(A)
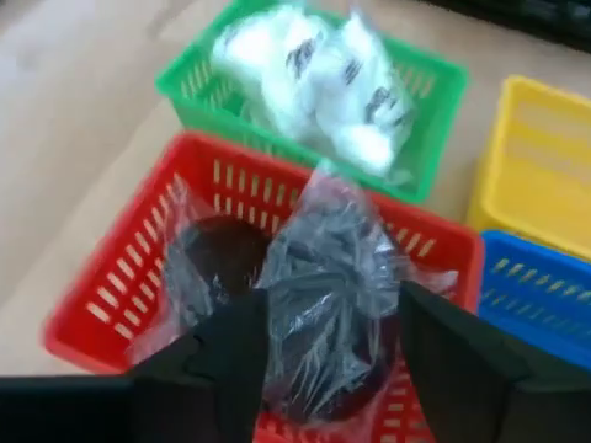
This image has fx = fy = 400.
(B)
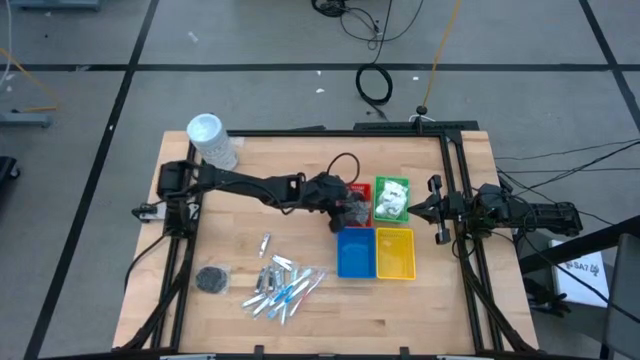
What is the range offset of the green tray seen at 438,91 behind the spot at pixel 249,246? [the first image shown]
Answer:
65 millimeters
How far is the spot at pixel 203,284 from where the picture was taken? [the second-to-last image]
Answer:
163 millimeters
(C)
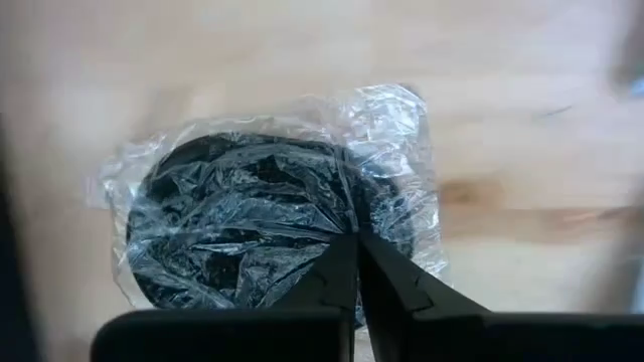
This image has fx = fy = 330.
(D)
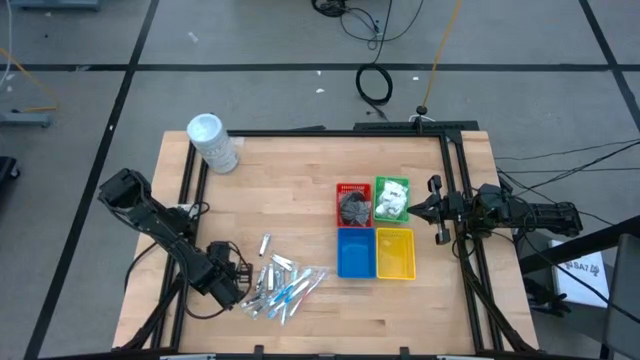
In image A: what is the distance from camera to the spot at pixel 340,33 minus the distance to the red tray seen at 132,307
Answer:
40 millimeters
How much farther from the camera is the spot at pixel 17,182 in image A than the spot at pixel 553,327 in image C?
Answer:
197 millimeters
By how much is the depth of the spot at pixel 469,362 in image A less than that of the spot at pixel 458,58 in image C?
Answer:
40 millimeters
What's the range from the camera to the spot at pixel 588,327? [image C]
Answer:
35 millimeters
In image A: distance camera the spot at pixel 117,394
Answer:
36 millimeters
